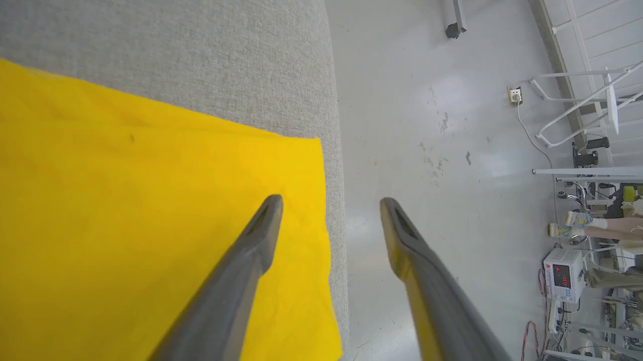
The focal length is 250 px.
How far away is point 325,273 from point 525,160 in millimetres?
1686

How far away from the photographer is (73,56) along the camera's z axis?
0.105 meters

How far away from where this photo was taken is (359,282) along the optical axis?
66.4cm

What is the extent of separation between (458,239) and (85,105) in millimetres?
1089

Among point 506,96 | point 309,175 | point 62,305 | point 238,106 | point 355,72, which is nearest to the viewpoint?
point 62,305

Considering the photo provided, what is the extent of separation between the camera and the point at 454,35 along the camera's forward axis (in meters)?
1.054

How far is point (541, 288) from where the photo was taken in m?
1.458

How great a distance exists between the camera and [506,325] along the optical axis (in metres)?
1.177

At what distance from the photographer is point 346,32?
0.724 m

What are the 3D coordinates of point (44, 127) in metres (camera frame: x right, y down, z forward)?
(-0.112, -0.022, 0.095)

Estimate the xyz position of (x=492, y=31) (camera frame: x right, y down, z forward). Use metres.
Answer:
(0.923, -0.816, 1.328)

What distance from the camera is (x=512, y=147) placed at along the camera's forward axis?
51.64 inches

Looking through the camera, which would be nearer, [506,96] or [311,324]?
[311,324]

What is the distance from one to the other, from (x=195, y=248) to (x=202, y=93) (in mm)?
86

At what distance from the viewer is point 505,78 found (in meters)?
1.347

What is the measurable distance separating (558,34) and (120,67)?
2.991 m

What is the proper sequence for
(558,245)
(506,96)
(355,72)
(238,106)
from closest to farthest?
1. (238,106)
2. (355,72)
3. (506,96)
4. (558,245)

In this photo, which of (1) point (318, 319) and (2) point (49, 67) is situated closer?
(2) point (49, 67)

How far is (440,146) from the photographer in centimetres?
93.6

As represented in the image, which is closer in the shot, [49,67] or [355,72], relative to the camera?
[49,67]

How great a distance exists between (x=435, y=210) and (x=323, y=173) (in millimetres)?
813

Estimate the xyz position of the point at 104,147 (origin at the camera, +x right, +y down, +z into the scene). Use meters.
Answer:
(-0.098, -0.015, 0.109)

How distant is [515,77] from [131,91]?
6.176 feet
